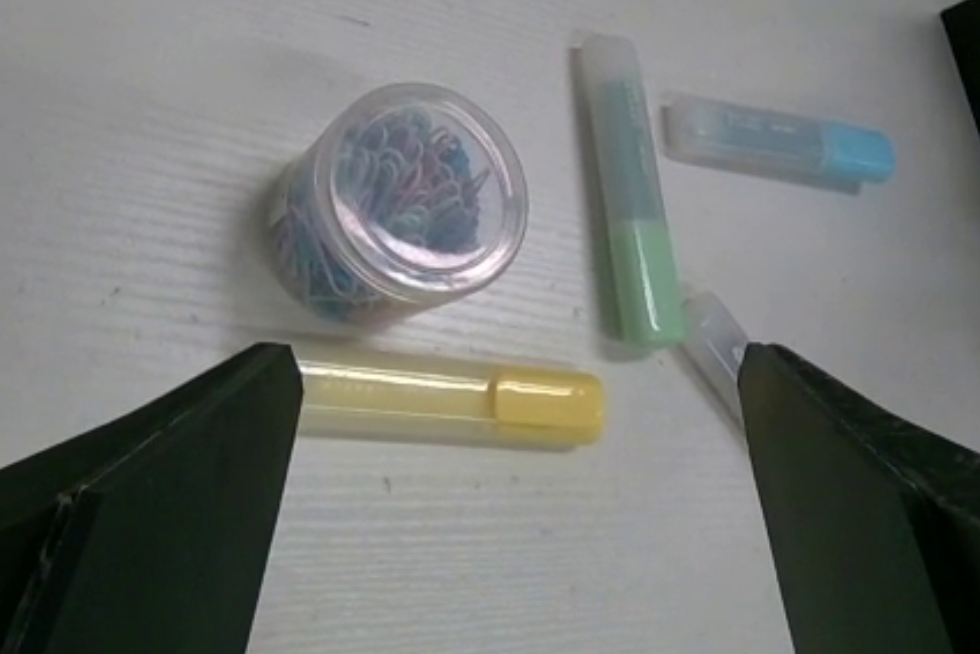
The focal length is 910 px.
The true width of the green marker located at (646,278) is 21 mm.
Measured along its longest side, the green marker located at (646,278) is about 118 mm.
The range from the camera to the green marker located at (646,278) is 316 mm.
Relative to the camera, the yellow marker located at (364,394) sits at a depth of 260 mm.
